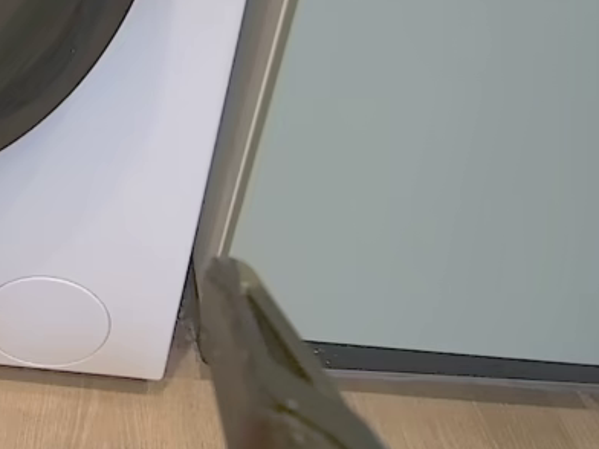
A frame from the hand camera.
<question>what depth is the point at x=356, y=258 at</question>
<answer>approximately 668mm</answer>
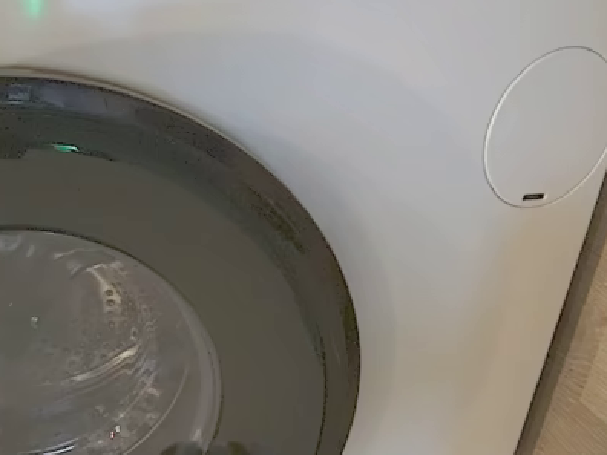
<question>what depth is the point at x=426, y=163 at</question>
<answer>approximately 562mm</answer>
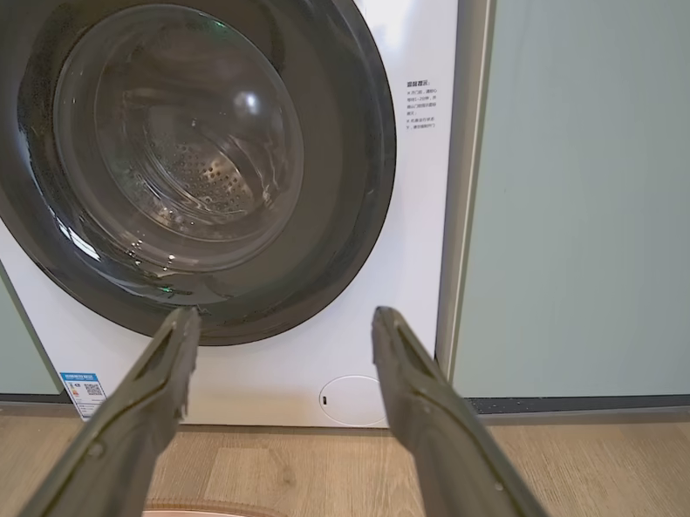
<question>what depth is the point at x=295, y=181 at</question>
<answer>approximately 495mm</answer>
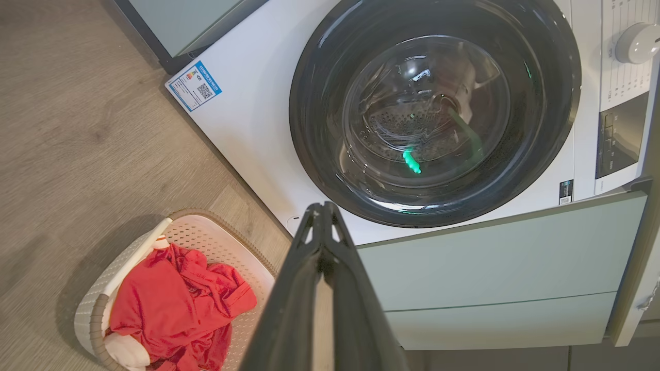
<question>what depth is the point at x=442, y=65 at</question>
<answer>approximately 417mm</answer>
